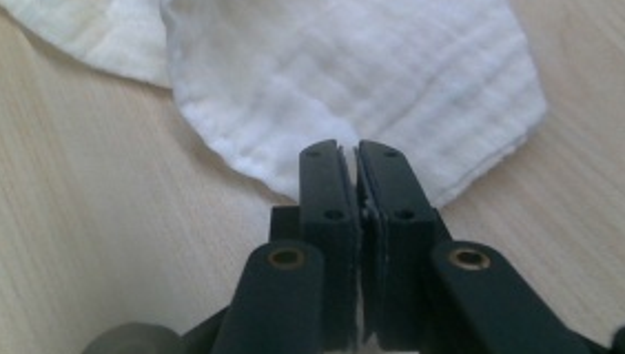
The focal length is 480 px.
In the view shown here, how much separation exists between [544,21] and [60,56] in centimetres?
14.2

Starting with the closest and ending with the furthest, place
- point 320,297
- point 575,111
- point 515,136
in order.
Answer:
point 320,297 < point 515,136 < point 575,111

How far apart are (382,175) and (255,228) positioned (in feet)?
0.126

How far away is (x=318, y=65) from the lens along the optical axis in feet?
0.381

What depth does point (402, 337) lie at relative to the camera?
77 millimetres

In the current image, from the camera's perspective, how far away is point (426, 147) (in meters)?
0.104

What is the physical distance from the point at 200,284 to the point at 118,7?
0.083 metres

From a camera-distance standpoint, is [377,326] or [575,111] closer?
[377,326]

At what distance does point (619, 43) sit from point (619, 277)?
7.2cm

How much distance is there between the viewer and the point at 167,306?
0.106 metres

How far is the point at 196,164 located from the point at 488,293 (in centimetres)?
7.8

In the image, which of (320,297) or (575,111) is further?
(575,111)

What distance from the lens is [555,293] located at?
108 millimetres

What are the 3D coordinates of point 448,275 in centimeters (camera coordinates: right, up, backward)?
(1.9, -1.3, -6.7)

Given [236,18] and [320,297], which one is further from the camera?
[236,18]

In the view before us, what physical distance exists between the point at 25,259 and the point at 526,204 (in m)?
0.118

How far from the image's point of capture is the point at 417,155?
0.339ft

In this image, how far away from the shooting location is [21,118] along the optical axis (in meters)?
0.125

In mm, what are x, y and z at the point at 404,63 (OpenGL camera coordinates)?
(22, 28, -115)

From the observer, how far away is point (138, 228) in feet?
0.371

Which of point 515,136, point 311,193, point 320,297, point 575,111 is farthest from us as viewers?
point 575,111

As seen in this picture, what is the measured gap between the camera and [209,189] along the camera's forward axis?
0.118 metres

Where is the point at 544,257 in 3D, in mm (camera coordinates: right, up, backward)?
(53, -18, -112)
